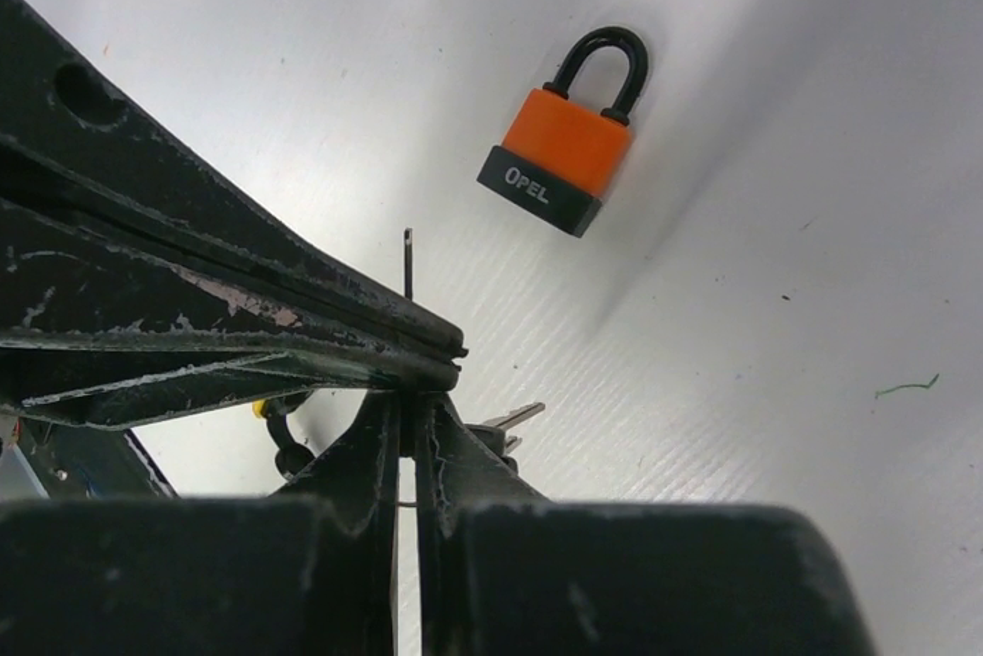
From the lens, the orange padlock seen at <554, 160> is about 22 centimeters away.
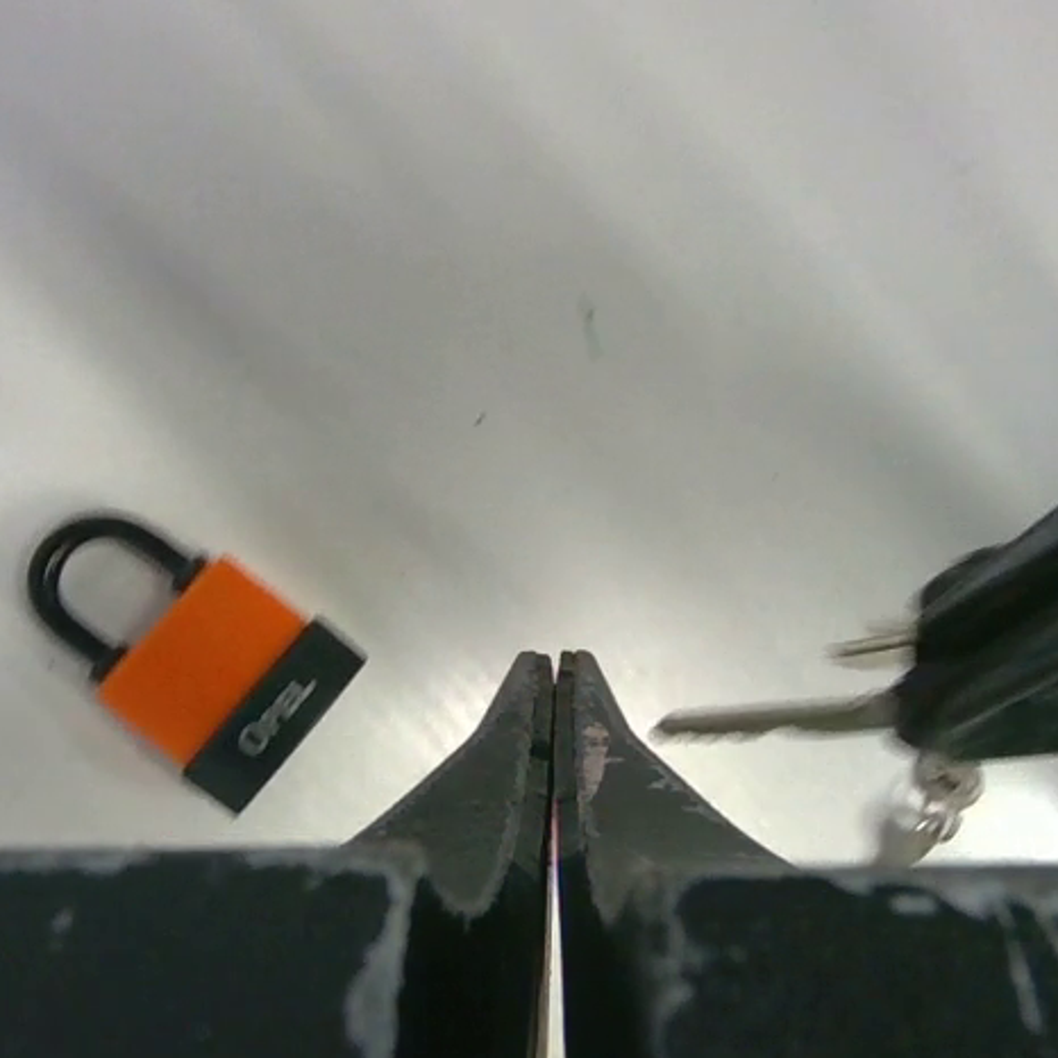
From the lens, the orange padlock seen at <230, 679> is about 22 centimeters away.
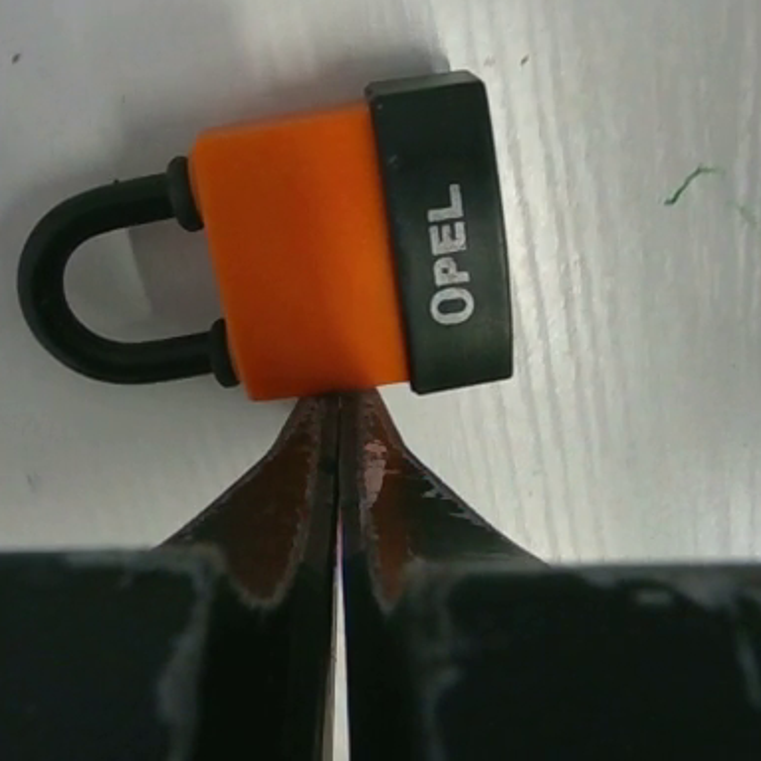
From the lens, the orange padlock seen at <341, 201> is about 12 centimeters away.
